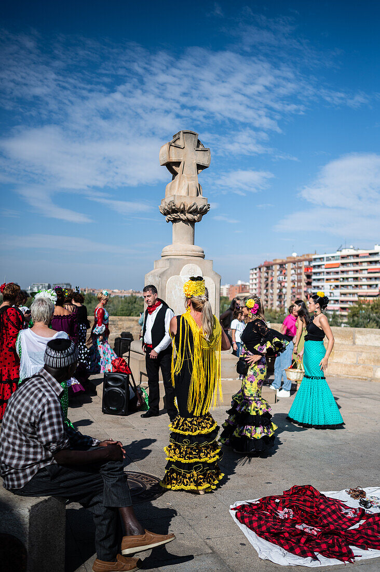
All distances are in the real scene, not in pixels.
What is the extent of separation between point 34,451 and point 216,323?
240 cm

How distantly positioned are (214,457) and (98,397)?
4.53m

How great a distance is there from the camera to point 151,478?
4.90m

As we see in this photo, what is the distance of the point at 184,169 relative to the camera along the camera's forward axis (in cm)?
987

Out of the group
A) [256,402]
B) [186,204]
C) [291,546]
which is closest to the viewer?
[291,546]

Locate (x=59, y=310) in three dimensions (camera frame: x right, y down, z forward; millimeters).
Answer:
(-2214, 409, 7992)

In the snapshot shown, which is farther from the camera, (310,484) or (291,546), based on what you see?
(310,484)

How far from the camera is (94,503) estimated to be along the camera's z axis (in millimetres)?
3195

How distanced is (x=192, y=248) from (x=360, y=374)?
598 centimetres

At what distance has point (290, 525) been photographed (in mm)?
3717

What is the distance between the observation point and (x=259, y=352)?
6.02 m

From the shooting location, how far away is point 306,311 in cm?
1007

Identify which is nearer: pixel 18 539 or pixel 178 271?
pixel 18 539

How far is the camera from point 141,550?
3092 mm

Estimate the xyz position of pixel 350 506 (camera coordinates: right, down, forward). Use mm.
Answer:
(1452, 1986, 4258)

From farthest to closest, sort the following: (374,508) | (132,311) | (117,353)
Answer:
(132,311) > (117,353) > (374,508)

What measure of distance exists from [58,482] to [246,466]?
2.99 metres

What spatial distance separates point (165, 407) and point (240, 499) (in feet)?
12.5

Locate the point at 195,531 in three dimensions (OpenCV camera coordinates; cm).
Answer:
(5, 197, 380)

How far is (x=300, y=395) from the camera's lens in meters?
7.42

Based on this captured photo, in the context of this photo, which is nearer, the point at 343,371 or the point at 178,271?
the point at 178,271

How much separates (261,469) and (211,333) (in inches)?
70.3

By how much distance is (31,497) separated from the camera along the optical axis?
9.66ft
